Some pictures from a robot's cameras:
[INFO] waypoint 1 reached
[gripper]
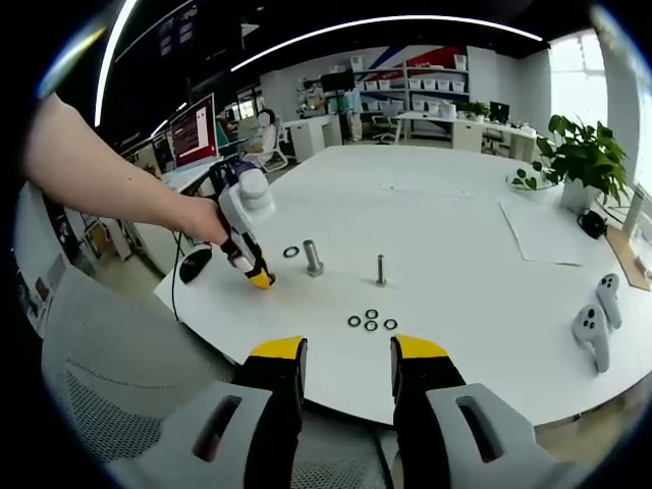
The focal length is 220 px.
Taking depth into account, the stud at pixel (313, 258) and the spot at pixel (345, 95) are 4.66 meters apart.
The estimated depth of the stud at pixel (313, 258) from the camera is 0.37 meters.
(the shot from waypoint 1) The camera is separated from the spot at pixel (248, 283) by 0.39 meters.
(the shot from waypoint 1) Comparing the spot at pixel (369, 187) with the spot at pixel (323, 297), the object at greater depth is the spot at pixel (369, 187).
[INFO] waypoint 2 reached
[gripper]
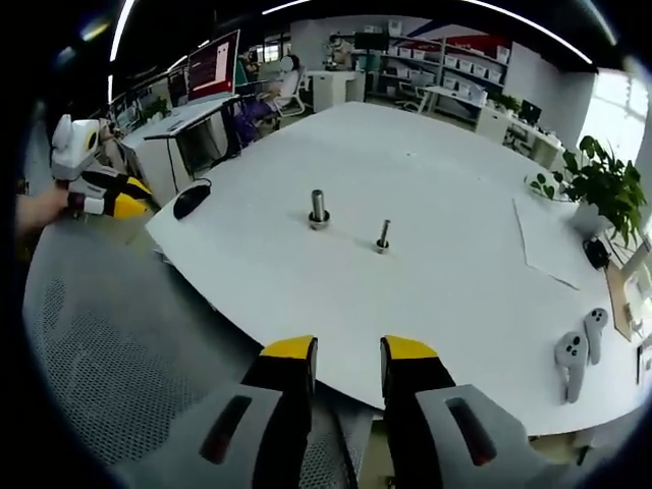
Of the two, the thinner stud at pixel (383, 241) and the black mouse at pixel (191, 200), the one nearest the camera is the thinner stud.
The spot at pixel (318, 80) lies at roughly 2.91 meters from the camera.
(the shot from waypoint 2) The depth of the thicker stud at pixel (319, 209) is 0.34 meters.
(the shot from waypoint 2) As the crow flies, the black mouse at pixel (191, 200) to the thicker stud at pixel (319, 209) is 0.33 meters.
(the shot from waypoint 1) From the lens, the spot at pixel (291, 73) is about 4.65 meters away.
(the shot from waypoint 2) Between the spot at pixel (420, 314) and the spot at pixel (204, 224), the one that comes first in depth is the spot at pixel (420, 314).
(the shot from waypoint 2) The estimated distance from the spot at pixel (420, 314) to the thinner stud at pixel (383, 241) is 0.12 meters.
